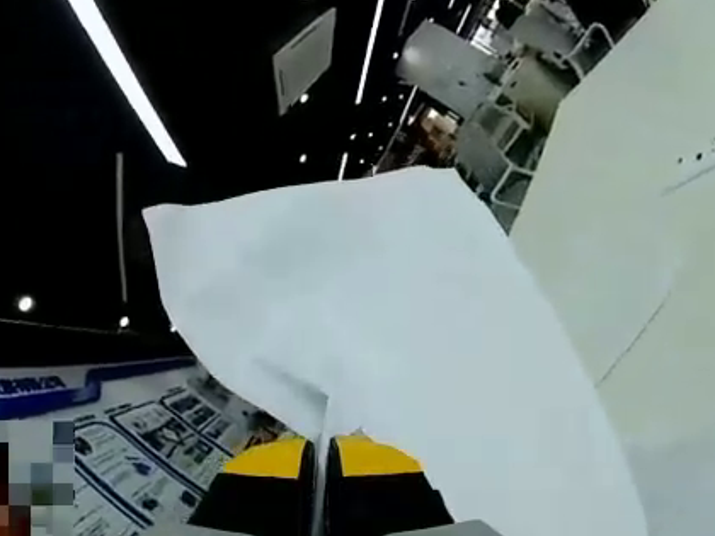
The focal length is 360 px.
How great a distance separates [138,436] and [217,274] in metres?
2.901

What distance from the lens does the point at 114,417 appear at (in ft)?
7.019

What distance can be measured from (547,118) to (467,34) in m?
3.238

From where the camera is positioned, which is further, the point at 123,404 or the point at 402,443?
the point at 123,404

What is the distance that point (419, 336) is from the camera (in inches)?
5.65

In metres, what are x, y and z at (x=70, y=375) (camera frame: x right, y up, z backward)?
(-2.300, -0.873, -2.118)

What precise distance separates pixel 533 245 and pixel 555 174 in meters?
0.199

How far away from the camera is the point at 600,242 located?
38.2cm

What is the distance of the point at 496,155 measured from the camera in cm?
203.2

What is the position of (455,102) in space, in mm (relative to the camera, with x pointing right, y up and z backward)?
(1613, 2624, -5159)

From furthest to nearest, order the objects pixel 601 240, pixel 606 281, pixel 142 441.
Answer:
pixel 142 441 > pixel 601 240 > pixel 606 281

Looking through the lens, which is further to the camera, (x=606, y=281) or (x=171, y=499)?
(x=171, y=499)

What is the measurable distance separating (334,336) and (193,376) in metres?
4.944

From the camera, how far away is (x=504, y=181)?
1936 millimetres

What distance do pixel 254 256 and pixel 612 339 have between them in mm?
326

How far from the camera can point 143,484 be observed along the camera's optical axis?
1.668 m

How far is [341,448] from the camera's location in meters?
0.096

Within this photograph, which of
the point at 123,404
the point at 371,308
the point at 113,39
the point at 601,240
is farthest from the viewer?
the point at 123,404

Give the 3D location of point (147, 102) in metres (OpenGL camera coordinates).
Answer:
(-1.228, 1.010, -1.710)

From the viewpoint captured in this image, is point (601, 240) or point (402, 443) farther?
point (601, 240)

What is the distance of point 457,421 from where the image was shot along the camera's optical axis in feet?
0.425

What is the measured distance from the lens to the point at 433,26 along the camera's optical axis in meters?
4.867

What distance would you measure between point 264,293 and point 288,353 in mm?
26
